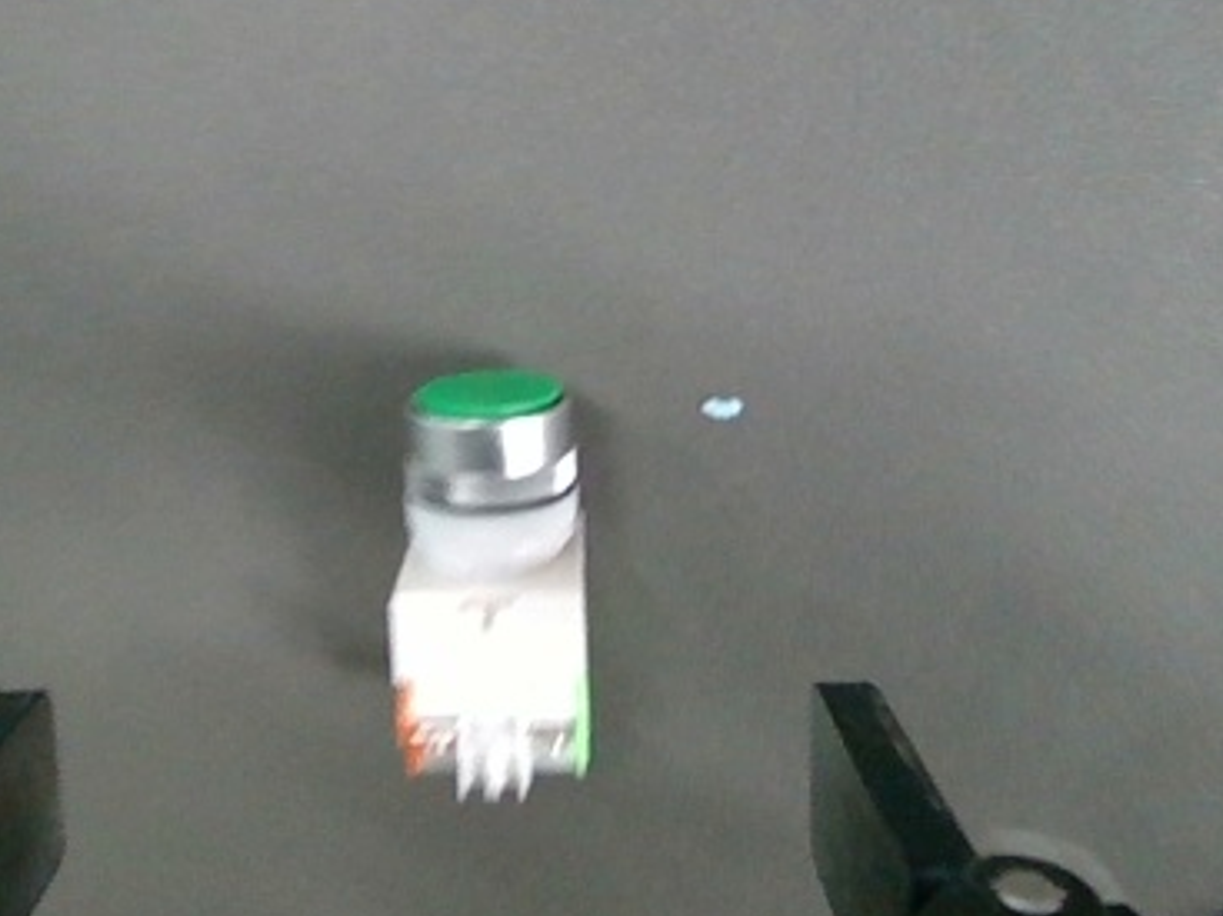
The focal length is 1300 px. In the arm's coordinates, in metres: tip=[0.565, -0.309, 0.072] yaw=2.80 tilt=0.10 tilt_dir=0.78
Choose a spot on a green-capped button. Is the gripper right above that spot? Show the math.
Green-capped button: pixel (488, 584)
Going straight down, the gripper lands at: (466, 630)
Offset right in the picture ≈ 0.003 m
Offset up in the picture ≈ 0.006 m
Picture right, in the arm's axes = (cos(yaw), sin(yaw)) = (cos(2.80), sin(2.80)) = (-0.942, 0.335)
Picture up, in the arm's axes = (-sin(yaw), cos(yaw)) = (-0.335, -0.942)
Move = offset right * picture right + offset up * picture up = 0.003 * (-0.942, 0.335) + 0.006 * (-0.335, -0.942) = (-0.005, -0.005) m
Target = tip + move = (0.565, -0.309) + (-0.005, -0.005) = (0.560, -0.314) m
Length of the move = sqrt((-0.005)^2 + (-0.005)^2) = 0.007 m
Lined up (within 0.02 m)? 0.007 < 0.02, so yes
